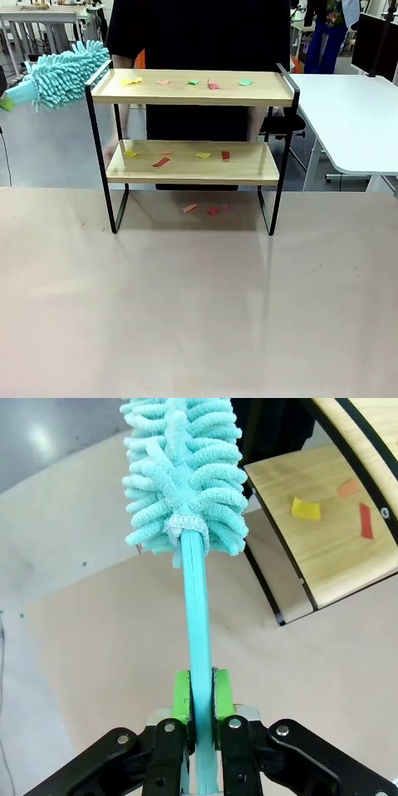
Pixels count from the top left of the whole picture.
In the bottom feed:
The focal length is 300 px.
- Distance from camera to the spot at pixel (15, 532) minus distance to the teal duster at (184, 473): what is it, in inches? Number only.
= 53.0
- How far into the scene is the spot at pixel (351, 618), counting from the camera, in inches? Number only.
= 19.2
- Distance, the spot at pixel (82, 444) to the teal duster at (184, 473), in inches? Number only.
= 69.6
- How do the spot at pixel (82, 444) and the spot at pixel (62, 653) compare, which is closer to the camera?
= spot at pixel (62, 653)
- Camera-to-spot at pixel (224, 629) range, in inches? Number only.
= 18.9
- Quick one: depth of the spot at pixel (327, 497), in inches? Number only.
= 13.9
- What's the spatial distance between the spot at pixel (351, 618) and the spot at pixel (62, 653), in inches? Number only.
= 19.8
- Could you estimate how far the spot at pixel (379, 737) is from the camera, in inches? Number only.
= 17.5
